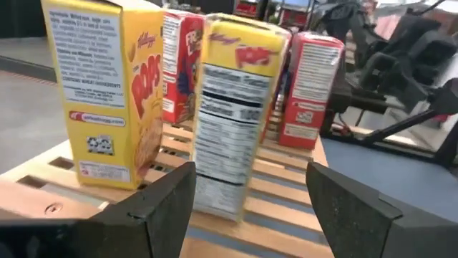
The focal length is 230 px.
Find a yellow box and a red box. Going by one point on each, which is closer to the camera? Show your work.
Yellow box: pixel (105, 32), depth ≈ 12.2 cm
Red box: pixel (317, 49), depth ≈ 22.5 cm
Compare the depths: 12.2 < 22.5
Answer: yellow box
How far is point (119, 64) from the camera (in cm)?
13.0
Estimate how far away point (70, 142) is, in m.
0.154
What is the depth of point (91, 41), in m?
0.124
